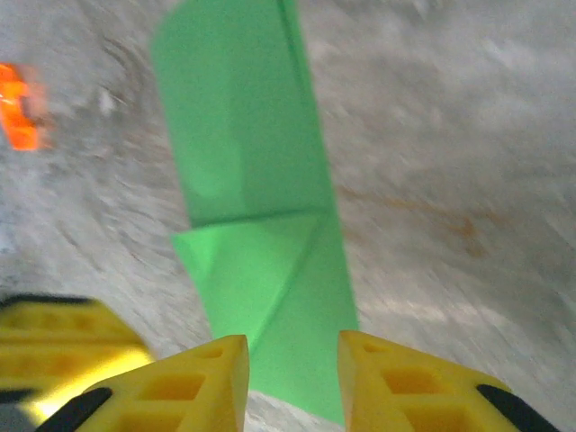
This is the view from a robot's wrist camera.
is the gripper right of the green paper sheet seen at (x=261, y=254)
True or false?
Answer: True
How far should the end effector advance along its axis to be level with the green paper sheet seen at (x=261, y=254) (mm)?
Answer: 73 mm
